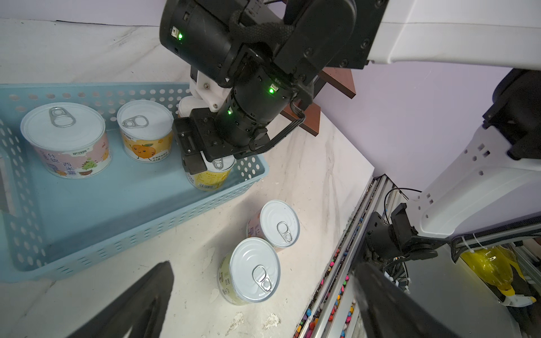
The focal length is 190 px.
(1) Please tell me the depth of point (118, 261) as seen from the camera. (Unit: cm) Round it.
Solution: 24 cm.
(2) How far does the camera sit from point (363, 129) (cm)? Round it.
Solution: 67 cm.
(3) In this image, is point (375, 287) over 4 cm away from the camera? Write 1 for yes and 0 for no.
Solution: 1
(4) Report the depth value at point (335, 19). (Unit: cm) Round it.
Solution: 12 cm.
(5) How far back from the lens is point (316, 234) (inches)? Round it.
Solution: 16 in.
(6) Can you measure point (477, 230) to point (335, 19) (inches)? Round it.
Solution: 32 in.
